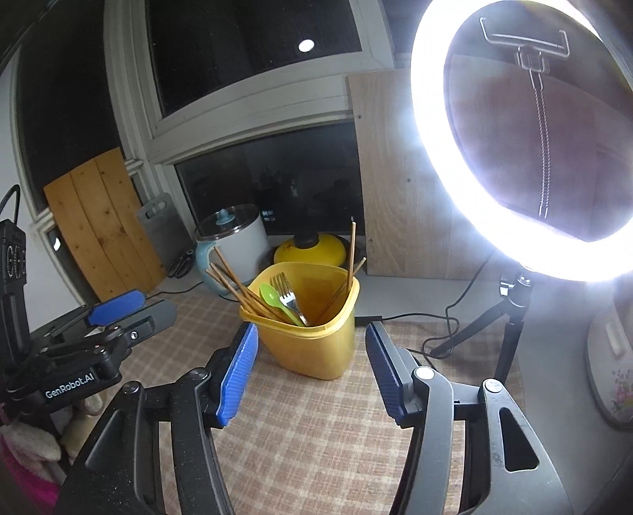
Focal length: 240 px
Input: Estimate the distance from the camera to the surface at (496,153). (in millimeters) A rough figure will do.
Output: About 143 mm
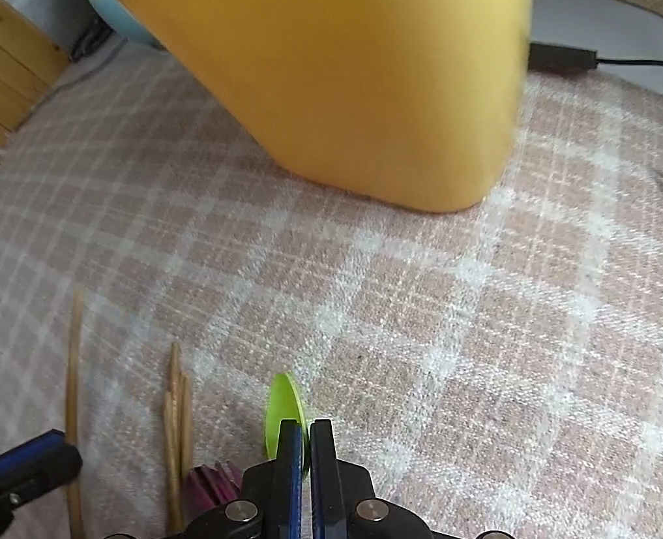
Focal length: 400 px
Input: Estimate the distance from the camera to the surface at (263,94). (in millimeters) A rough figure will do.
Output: About 132 mm
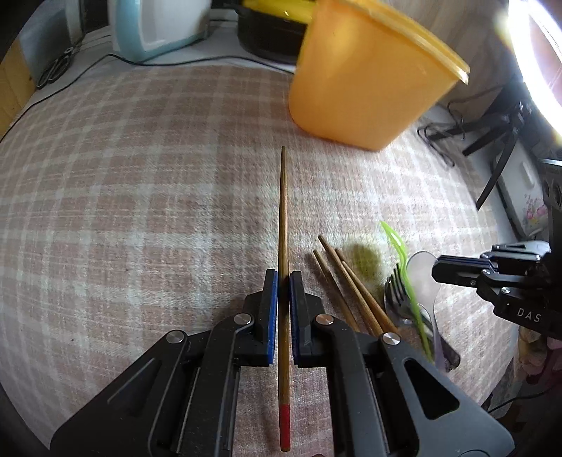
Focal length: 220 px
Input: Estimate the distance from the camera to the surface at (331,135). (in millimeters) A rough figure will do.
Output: About 193 mm
